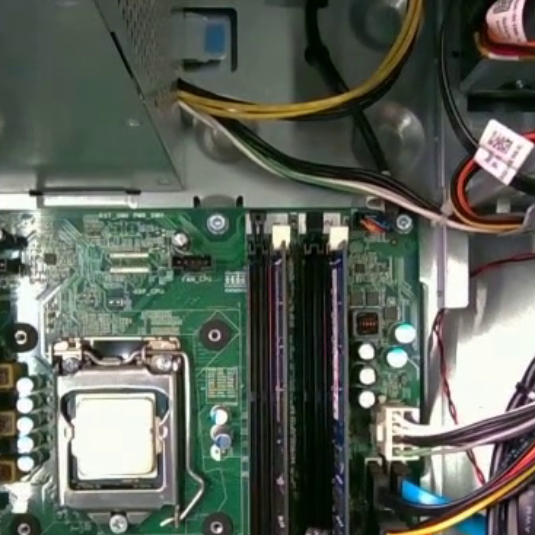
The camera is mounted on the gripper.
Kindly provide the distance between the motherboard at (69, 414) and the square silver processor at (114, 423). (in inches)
0.7 in
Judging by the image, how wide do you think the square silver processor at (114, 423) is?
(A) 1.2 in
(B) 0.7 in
A
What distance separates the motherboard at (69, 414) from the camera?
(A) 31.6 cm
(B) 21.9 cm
B
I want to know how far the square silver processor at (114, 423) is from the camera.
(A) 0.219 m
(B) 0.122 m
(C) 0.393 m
A
